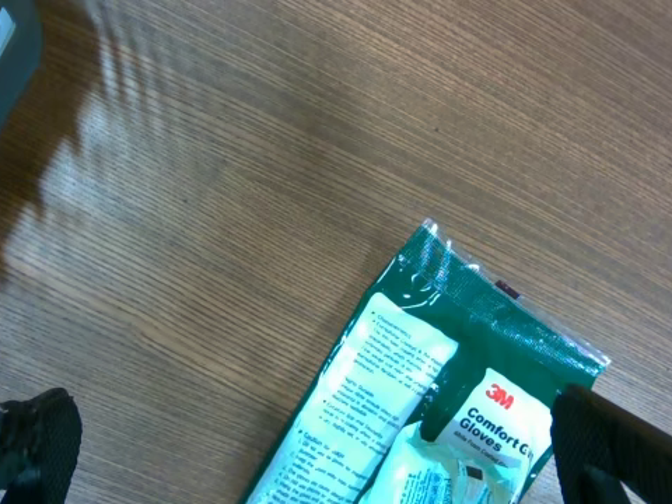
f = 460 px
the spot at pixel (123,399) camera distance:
218 mm
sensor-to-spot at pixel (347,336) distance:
230 mm
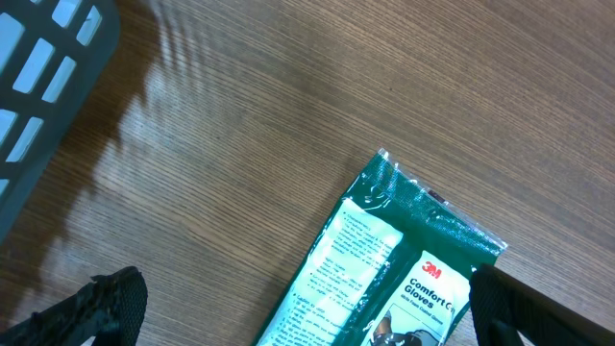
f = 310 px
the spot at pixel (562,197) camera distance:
276 mm
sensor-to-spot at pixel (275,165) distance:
238 mm
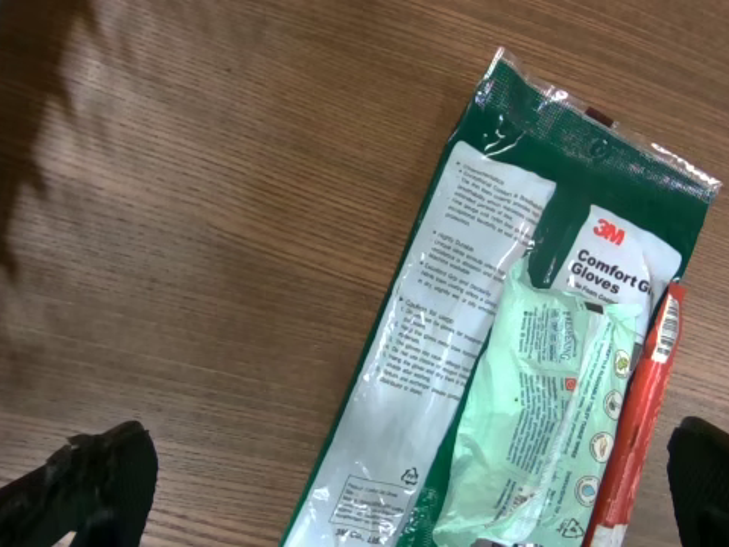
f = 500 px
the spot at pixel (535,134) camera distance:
226 mm
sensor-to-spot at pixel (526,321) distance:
195 mm
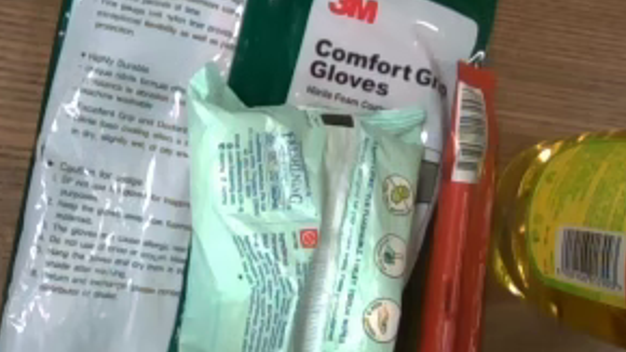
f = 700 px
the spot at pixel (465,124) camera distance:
229 mm
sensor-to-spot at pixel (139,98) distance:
211 mm
